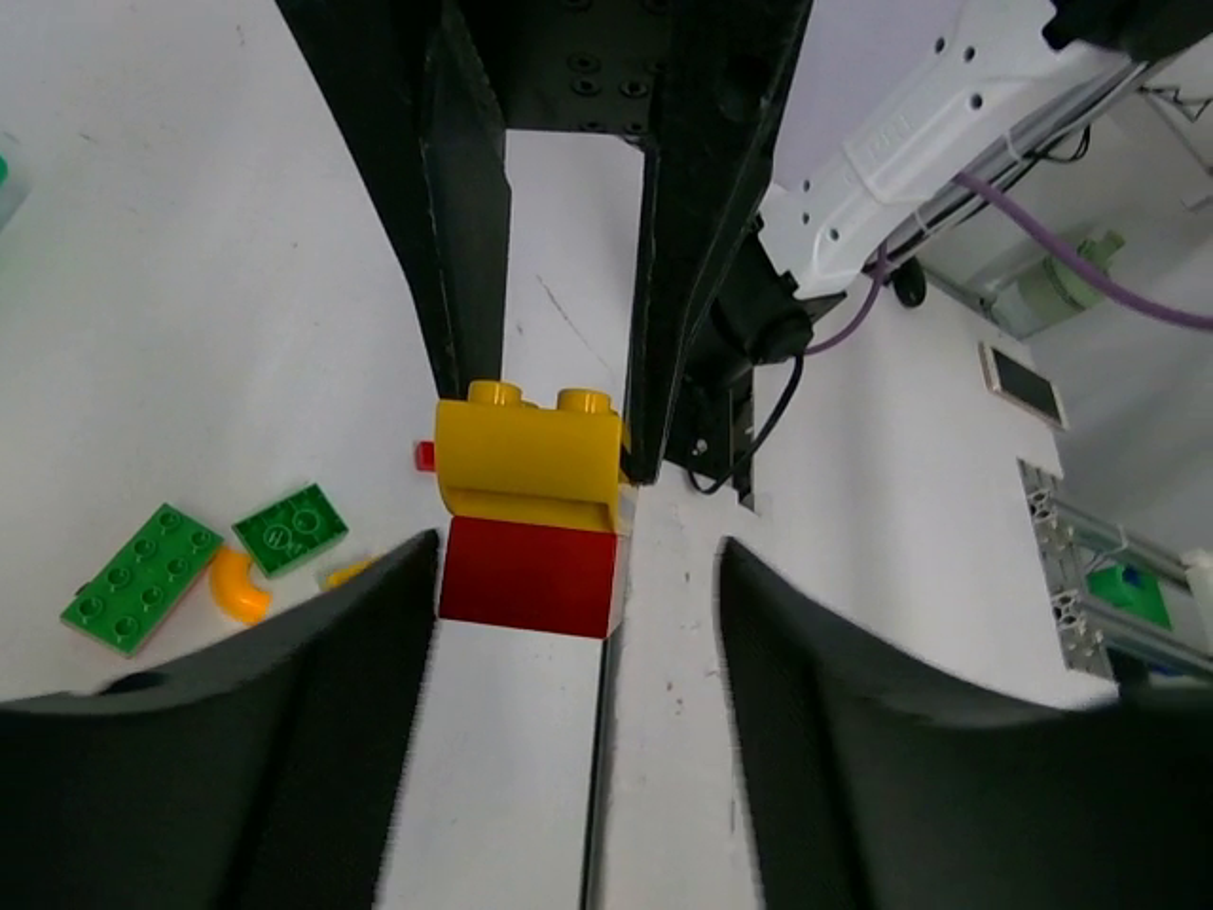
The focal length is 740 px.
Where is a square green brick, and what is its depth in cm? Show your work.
Pixel: (300, 526)
Edge pixels: (251, 553), (332, 509)
Apparent size = √((332 - 251)² + (553 - 509)²) = 92 px
Actual size ≈ 4.5 cm
Distance from the camera = focal length × actual size / apparent size = 740 × 4.5 / 92 = 36.2 cm
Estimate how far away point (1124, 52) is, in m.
0.31
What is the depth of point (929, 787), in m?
0.05
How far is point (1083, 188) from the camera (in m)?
0.85
